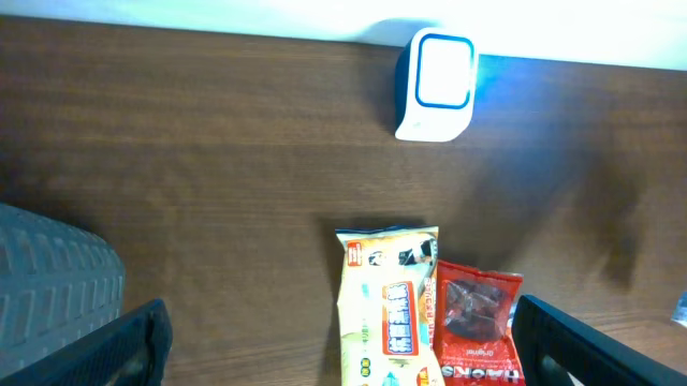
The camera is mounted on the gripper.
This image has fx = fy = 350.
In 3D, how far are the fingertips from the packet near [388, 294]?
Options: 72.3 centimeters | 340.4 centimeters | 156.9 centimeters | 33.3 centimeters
33.3 centimeters
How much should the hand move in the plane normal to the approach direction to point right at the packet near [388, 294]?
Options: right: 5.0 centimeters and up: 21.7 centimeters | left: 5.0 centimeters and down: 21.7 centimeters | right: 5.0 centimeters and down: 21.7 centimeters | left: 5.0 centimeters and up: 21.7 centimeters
right: 5.0 centimeters and down: 21.7 centimeters
